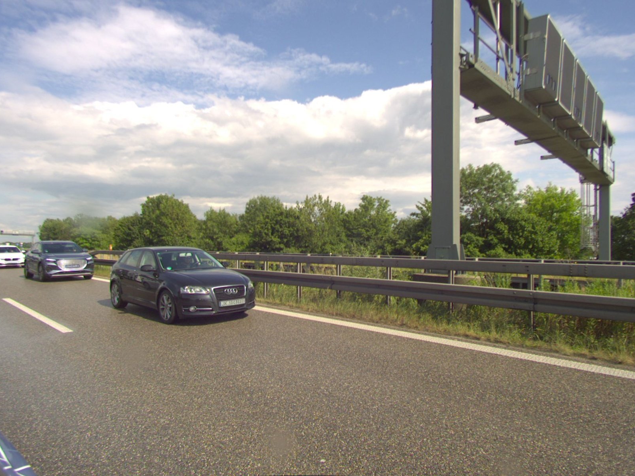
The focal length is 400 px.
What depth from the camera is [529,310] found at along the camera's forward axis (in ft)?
21.6

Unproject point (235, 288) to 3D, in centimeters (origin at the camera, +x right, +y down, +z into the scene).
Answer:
(-162, 97, 777)

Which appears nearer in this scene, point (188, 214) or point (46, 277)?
point (46, 277)

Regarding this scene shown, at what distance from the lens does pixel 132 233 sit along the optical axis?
77356 millimetres

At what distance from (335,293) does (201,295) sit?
3.14m

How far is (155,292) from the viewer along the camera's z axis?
7.48 m

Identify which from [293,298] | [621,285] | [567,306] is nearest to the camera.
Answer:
[567,306]

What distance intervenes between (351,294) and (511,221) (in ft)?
90.3

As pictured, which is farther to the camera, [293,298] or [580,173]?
[580,173]

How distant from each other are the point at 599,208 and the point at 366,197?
112 feet

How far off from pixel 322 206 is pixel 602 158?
29.5m

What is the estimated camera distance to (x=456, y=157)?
26.9ft

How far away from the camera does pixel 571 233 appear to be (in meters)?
40.4

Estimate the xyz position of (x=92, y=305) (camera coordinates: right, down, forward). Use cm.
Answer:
(-539, 157, 930)

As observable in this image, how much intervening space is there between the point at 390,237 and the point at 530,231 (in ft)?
38.8

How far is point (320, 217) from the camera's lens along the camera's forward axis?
46040 millimetres

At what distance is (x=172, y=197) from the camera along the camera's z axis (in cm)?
7188

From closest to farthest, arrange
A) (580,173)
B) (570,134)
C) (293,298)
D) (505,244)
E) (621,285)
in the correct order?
(621,285) < (293,298) < (570,134) < (580,173) < (505,244)

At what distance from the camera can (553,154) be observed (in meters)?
17.1

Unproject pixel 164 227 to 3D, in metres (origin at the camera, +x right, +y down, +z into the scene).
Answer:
(-28.30, -1.96, 72.06)

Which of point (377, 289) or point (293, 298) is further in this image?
point (293, 298)

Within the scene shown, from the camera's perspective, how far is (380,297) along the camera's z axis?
332 inches

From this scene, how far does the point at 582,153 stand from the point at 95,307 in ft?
60.3
